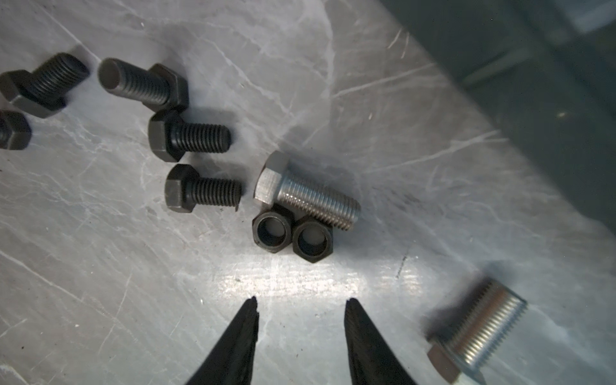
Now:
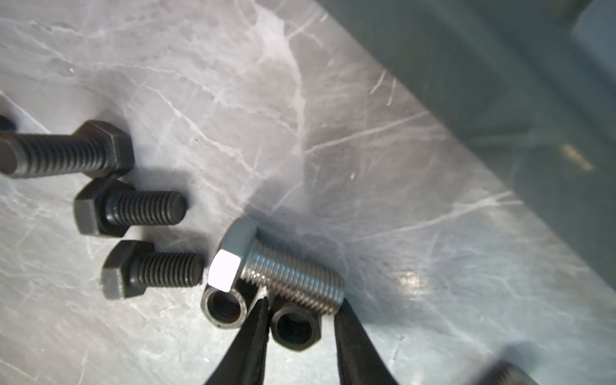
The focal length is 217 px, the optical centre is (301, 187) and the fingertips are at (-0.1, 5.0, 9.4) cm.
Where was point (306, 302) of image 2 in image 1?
[329, 219]
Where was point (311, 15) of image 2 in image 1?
out of view
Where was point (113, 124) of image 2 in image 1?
[174, 70]
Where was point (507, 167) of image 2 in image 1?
[495, 109]
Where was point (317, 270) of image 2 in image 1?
[338, 195]
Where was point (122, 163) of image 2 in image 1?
[182, 100]
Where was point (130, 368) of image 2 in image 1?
[168, 288]
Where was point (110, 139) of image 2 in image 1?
[174, 79]
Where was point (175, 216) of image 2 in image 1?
[225, 145]
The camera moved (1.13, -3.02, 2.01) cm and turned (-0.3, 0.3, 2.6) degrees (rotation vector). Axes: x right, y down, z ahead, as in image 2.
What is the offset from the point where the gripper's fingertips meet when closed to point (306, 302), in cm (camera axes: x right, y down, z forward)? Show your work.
In image 1: (329, 219)
Lens distortion: small
Without the rotation = (329, 219) rotated by (0.3, -0.3, -2.6) degrees = (329, 217)
Disparity in y = 217 - 302 = -85 px
Pixels from centre = 217 - 187 = 30 px
Depth = (focal length · move down - pixels from centre · move ahead) / disparity = (217 · (-3.02) - 30 · 2.01) / (-85) = (-655.34 - 60.3) / (-85) = -715.64 / (-85) = 8.4 cm
Right of the camera ≈ 0.2 cm
Down from the camera ≈ 4.2 cm
From the fingertips = (right, down, depth) - fingertips = (0.2, 4.2, 8.4) - (-0.1, 5.0, 9.4) = (0.3, -0.8, -1.0) cm
Would the fingertips close on that exact spot? maybe
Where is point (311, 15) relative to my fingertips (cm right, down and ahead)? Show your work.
In image 1: out of view, so can't triangulate
Estimated depth ≈ 7.7 cm
Right of the camera ≈ 0.4 cm
Down from the camera ≈ -5.7 cm
From the fingertips = (right, down, depth) - fingertips = (0.4, -5.7, 7.7) - (-0.1, 5.0, 9.4) = (0.5, -10.7, -1.7) cm
Would the fingertips close on that exact spot? no
